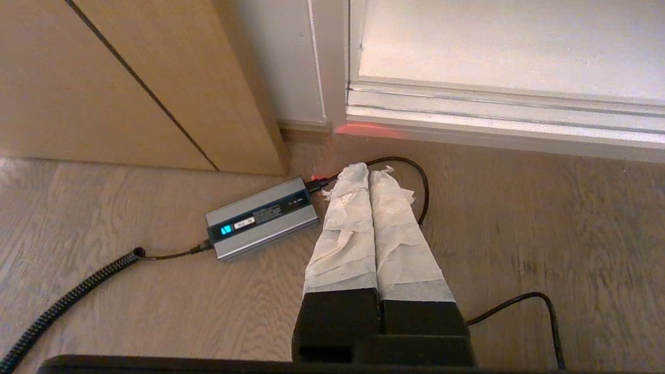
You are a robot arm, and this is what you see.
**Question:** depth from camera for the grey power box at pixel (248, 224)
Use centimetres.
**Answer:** Around 70.2 centimetres.

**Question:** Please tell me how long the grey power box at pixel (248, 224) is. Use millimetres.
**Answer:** 222 millimetres, roughly.

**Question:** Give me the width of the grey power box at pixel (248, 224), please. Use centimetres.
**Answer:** Approximately 10.7 centimetres.

